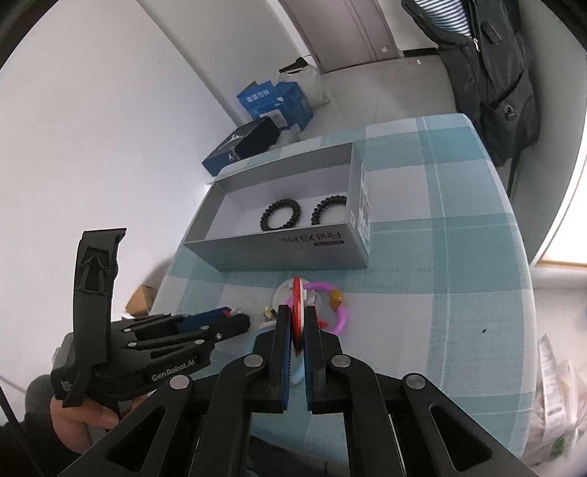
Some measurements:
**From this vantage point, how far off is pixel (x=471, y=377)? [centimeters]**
Roughly 10.5 cm.

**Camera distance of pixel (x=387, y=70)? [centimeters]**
About 152.0 cm.

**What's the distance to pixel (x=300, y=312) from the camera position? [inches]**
Somewhere near 4.1 in.

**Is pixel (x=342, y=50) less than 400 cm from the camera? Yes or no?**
yes

